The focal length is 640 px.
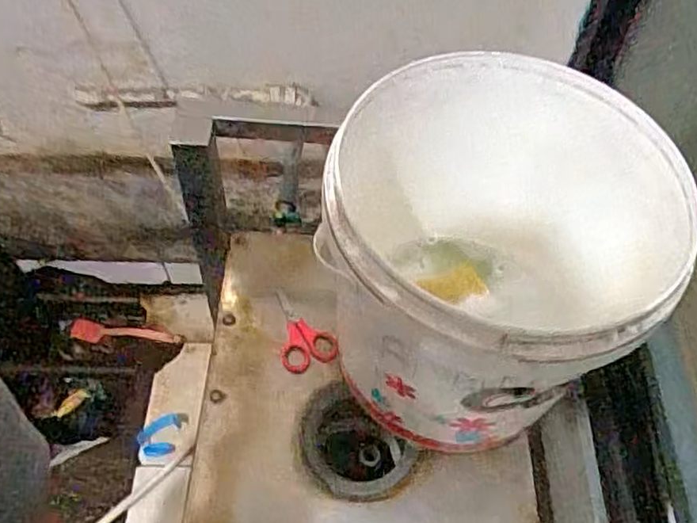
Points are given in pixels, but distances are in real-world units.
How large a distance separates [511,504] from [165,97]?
82.4 centimetres

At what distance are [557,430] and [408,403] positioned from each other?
193 millimetres

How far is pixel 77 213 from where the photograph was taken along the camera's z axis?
1320mm

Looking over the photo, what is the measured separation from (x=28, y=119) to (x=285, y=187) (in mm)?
471

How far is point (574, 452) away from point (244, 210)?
858mm

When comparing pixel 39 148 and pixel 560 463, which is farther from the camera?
pixel 39 148

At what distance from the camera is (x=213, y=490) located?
0.667 m

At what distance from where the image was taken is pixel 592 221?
0.653m

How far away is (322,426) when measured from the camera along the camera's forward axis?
0.710m

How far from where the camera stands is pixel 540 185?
700mm

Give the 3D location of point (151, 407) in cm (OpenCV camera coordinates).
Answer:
(-42.9, 32.0, 141.3)

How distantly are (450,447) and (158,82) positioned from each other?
29.48 inches

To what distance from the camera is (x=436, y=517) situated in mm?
658

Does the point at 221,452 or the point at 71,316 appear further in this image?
the point at 71,316

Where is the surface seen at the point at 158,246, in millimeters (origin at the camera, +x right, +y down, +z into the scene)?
(-403, -33, 1374)

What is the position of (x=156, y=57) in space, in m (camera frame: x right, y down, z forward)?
(-0.299, -0.318, 1.006)

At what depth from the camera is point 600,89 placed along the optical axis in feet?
1.925

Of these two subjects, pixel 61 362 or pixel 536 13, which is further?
pixel 61 362

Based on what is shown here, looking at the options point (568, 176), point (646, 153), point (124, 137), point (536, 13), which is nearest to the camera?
point (646, 153)

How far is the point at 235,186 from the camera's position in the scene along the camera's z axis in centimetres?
127.8

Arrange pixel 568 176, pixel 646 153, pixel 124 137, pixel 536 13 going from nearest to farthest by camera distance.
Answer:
1. pixel 646 153
2. pixel 568 176
3. pixel 536 13
4. pixel 124 137

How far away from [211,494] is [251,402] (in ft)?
0.338

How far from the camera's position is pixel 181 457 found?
1357 mm
